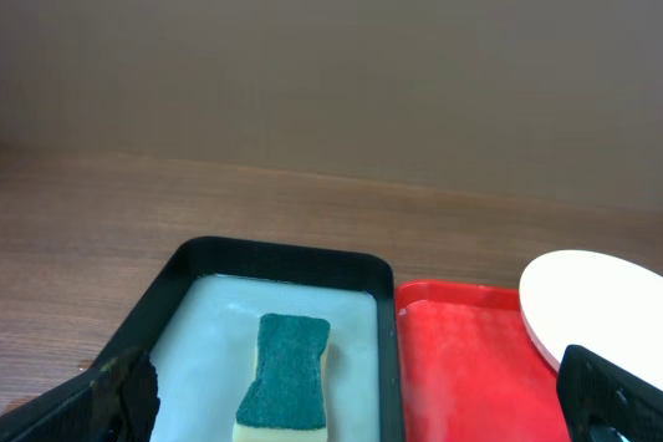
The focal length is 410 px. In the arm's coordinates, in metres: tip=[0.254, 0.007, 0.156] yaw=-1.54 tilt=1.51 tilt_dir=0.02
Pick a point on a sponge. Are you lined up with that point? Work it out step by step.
Sponge: pixel (280, 415)
Spot straight below the gripper: below the picture
Offset right in the picture ≈ -0.027 m
Offset up in the picture ≈ 0.083 m
Picture right, in the arm's axes = (cos(yaw), sin(yaw)) = (cos(-1.54), sin(-1.54)) = (0.031, -1.000)
Picture up, in the arm's axes = (-sin(yaw), cos(yaw)) = (1.000, 0.031)
Move = offset right · picture right + offset up · picture up = -0.027 · (0.031, -1.000) + 0.083 · (1.000, 0.031) = (0.082, 0.030) m
Target = tip + move = (0.254, 0.007) + (0.082, 0.030) = (0.336, 0.037) m
Length of the move = √(0.082² + 0.030²) = 0.087 m
Lined up (within 0.02 m)? 0.087 ≥ 0.02, so no
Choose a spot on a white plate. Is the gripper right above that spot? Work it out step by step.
White plate: pixel (598, 304)
Spot straight below the gripper: below the picture
Offset right in the picture ≈ 0.255 m
Offset up in the picture ≈ 0.233 m
Picture right, in the arm's axes = (cos(yaw), sin(yaw)) = (cos(-1.54), sin(-1.54)) = (0.031, -1.000)
Picture up, in the arm's axes = (-sin(yaw), cos(yaw)) = (1.000, 0.031)
Move = offset right · picture right + offset up · picture up = 0.255 · (0.031, -1.000) + 0.233 · (1.000, 0.031) = (0.241, -0.248) m
Target = tip + move = (0.254, 0.007) + (0.241, -0.248) = (0.495, -0.241) m
Length of the move = √(0.241² + (-0.248)²) = 0.346 m
Lined up (within 0.02 m)? 0.346 ≥ 0.02, so no
